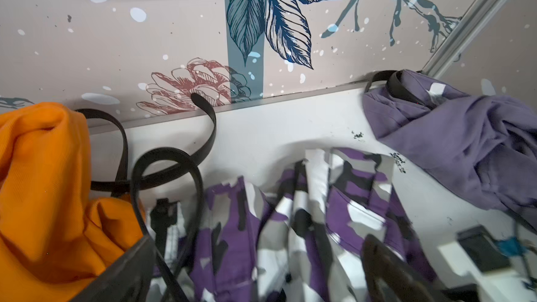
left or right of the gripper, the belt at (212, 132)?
Left
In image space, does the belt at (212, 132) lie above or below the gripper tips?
Above
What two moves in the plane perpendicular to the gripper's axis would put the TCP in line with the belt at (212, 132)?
Left: 8.9 centimetres, down: 11.1 centimetres
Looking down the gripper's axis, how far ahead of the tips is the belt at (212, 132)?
About 31.1 centimetres
